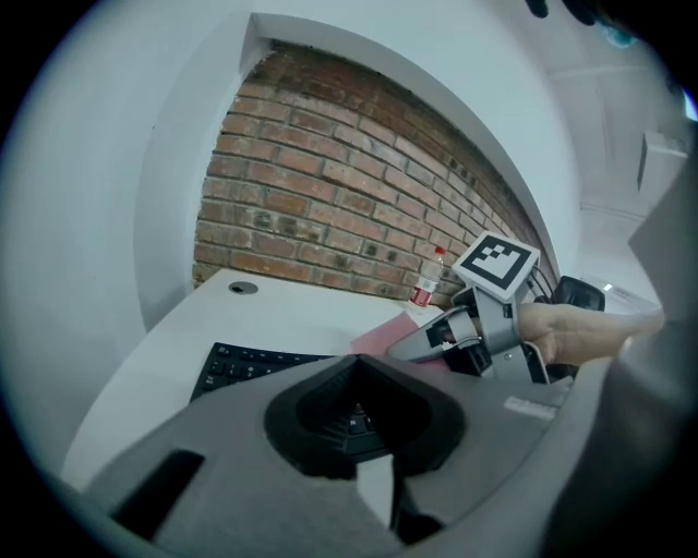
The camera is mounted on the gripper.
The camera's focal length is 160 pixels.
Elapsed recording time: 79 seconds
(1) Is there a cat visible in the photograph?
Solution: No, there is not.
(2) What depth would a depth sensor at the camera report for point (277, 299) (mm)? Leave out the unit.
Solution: 352
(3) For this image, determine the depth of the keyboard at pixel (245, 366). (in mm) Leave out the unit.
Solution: 145
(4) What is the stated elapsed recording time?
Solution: The stated elapsed recording time is 79 seconds.
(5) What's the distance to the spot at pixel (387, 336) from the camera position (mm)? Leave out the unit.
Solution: 209
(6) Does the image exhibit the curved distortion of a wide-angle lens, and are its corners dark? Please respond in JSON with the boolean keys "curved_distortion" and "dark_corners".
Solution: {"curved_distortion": true, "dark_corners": true}
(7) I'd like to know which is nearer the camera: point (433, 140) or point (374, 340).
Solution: point (374, 340)
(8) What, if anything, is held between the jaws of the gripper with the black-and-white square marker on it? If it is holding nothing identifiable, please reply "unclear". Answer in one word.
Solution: Unclear
